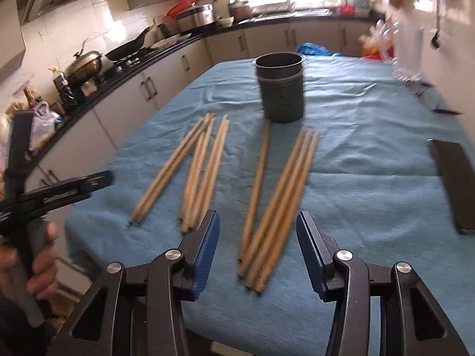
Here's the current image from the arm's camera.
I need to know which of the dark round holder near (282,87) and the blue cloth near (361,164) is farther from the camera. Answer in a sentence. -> The dark round holder sits farther back.
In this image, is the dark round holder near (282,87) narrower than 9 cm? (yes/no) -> Yes
